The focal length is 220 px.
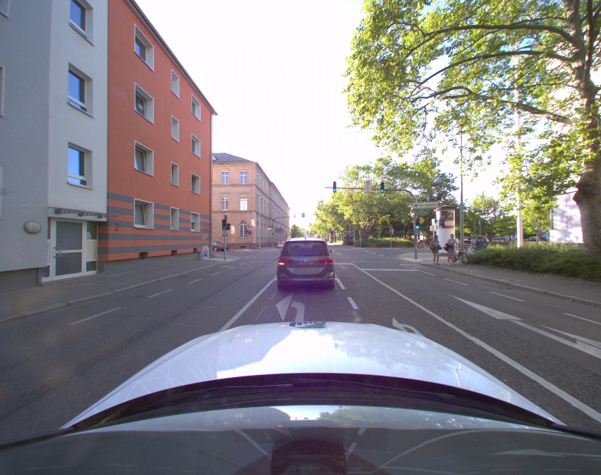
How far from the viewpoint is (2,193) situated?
611 cm

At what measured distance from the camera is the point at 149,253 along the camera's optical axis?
11588 millimetres

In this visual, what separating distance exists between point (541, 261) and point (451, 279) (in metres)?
4.03

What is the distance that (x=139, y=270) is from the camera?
1089cm

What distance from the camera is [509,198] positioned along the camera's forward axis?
1286 centimetres

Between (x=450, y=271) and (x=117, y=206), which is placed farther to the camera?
(x=450, y=271)

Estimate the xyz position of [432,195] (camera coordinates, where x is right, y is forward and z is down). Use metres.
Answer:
(21.75, 38.21, -6.81)

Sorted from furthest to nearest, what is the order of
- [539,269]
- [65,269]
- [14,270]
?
[539,269], [65,269], [14,270]

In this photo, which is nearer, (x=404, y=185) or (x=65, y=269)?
(x=65, y=269)

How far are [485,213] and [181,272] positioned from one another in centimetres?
4895

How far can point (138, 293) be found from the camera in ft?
22.7

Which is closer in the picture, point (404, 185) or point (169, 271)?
point (169, 271)

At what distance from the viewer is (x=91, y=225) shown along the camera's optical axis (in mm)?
9114

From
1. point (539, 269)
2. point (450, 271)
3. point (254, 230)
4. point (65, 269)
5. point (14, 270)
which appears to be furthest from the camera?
point (254, 230)

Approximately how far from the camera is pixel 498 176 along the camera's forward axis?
1355cm

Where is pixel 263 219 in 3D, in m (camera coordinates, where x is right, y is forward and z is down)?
(-7.61, 41.41, -2.92)

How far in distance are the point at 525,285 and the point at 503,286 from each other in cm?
56

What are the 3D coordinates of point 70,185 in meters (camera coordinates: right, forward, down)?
(-8.22, 7.88, -1.74)

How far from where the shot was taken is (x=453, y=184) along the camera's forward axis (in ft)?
123

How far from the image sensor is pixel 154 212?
39.4ft

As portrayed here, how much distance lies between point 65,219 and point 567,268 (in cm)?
1793

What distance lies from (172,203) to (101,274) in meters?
5.68

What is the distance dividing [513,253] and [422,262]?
5.04m
